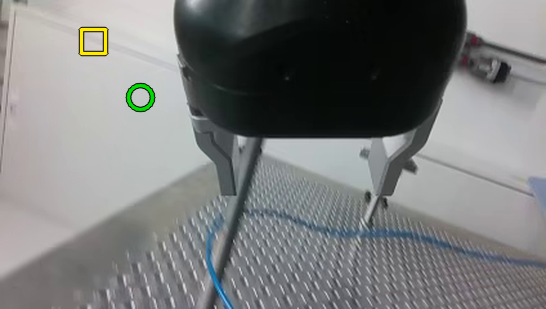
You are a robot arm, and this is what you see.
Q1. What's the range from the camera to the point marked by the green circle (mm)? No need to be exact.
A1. 1270 mm

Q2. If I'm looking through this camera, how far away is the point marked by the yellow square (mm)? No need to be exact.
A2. 1264 mm

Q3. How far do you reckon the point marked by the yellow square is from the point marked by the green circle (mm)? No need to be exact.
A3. 229 mm

